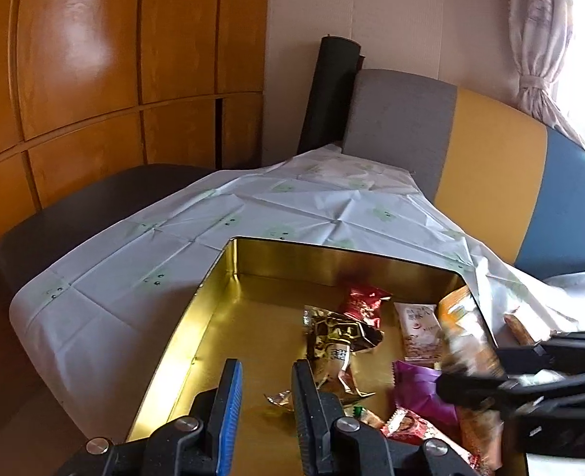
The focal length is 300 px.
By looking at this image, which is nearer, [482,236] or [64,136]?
[64,136]

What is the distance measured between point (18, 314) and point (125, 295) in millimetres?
167

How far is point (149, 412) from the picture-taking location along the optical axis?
149 mm

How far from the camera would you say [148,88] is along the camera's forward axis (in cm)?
74.6

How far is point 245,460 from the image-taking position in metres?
0.161

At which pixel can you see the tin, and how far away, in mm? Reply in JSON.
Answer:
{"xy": [220, 299], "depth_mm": 302}

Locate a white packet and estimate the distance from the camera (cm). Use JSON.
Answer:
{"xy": [420, 333], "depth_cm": 25.9}

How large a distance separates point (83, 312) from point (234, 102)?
3.709ft

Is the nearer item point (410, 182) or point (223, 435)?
point (223, 435)

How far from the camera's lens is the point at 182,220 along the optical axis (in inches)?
17.92

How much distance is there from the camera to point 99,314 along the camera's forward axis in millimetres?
264

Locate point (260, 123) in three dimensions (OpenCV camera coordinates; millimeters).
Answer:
(-148, -589, 1422)

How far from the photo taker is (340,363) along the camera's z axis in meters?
0.195

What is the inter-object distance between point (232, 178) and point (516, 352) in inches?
23.32

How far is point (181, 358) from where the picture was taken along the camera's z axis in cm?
20.6

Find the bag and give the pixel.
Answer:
(468, 333)

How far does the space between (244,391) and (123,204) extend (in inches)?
18.41

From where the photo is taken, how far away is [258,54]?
1212 mm

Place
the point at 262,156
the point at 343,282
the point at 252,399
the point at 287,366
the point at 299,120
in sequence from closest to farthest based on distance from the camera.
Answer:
1. the point at 252,399
2. the point at 287,366
3. the point at 343,282
4. the point at 299,120
5. the point at 262,156

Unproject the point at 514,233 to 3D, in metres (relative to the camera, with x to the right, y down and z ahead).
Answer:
(0.790, -0.057, 0.836)

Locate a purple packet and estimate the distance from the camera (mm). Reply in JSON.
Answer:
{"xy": [417, 386], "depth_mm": 193}
